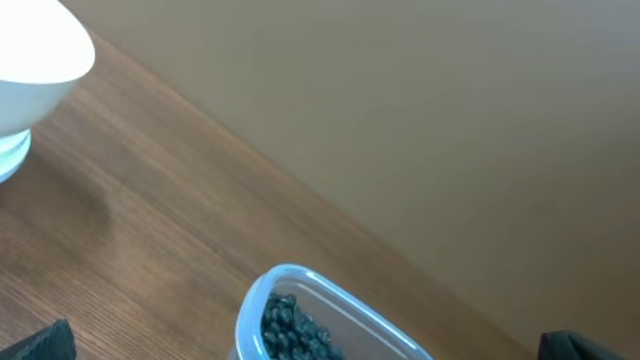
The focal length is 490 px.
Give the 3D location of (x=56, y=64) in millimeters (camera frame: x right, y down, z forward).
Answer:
(-182, -80, 332)

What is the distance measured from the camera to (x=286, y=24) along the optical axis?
57.4cm

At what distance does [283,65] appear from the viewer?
0.593m

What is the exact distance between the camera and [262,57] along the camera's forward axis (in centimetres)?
59.2

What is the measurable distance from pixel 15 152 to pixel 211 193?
7.64 inches

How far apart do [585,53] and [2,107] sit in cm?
56.3

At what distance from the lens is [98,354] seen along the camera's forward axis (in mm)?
277

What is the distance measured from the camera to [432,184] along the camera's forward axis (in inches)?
24.73

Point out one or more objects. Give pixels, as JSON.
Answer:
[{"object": "clear plastic tub", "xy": [246, 326]}]

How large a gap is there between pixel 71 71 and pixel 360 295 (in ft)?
1.145

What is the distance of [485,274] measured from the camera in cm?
66.7

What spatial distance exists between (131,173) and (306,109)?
0.823ft

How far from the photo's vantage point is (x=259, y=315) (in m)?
0.276

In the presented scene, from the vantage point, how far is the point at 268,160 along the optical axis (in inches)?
24.77

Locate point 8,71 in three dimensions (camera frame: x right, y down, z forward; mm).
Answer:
(-220, -77, 339)

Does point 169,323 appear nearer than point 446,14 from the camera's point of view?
Yes

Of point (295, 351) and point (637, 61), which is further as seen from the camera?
point (637, 61)
